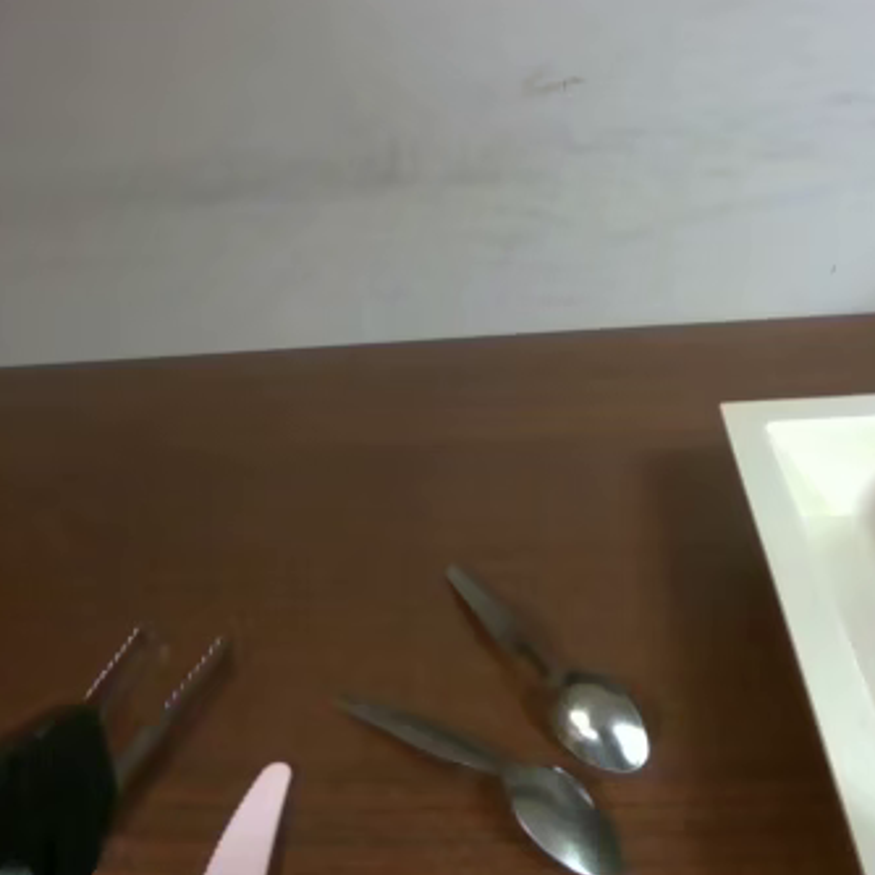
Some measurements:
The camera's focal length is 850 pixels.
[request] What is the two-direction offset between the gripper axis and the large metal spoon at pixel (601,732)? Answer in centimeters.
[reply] Right 2.9 cm and down 14.6 cm
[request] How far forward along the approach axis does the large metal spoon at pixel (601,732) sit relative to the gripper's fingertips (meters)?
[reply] Approximately 0.149 m
